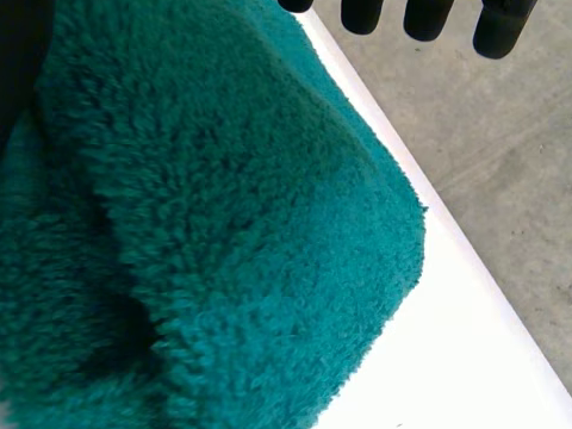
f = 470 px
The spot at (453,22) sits 28.5 inches from the camera.
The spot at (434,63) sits 29.0 inches from the camera.
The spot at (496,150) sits 26.7 inches from the camera.
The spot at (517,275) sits 25.5 inches from the camera.
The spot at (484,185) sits 26.9 inches from the camera.
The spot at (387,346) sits 9.2 inches from the camera.
